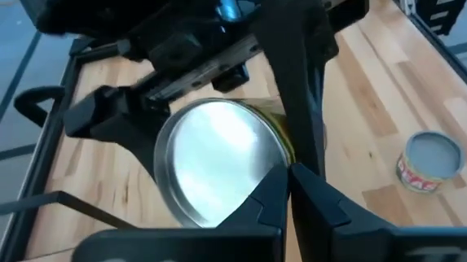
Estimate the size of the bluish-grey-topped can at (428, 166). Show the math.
Physical size ~ 7.8 cm
Opposite edges: (416, 190), (445, 135)
Size in pixels = sqrt((445 - 416)**2 + (190 - 135)**2) = 62 px
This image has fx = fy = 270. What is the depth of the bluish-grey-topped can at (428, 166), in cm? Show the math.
Depth = focal length * physical size / size in pixels = 270 * 7.8 / 62 = 34.0 cm
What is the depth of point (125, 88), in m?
0.148
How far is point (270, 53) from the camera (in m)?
0.112
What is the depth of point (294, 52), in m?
0.111
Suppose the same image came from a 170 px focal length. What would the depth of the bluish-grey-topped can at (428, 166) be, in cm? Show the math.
Depth = focal length * physical size / size in pixels = 170 * 7.8 / 62 = 21.4 cm
